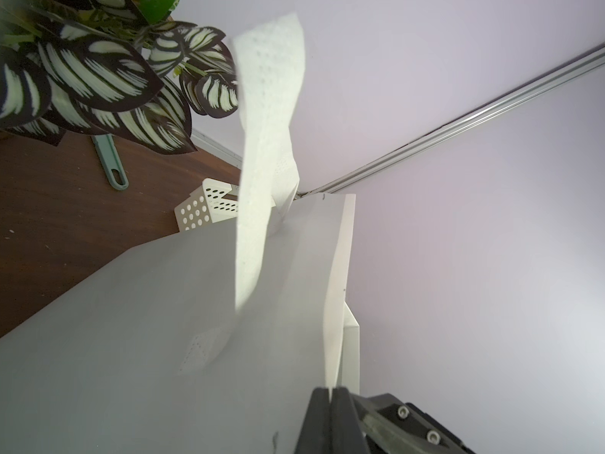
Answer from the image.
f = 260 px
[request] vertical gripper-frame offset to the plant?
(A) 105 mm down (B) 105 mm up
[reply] (B) 105 mm up
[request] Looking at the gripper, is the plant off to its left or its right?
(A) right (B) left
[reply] (B) left
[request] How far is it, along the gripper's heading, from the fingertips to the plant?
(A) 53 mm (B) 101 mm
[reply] (B) 101 mm
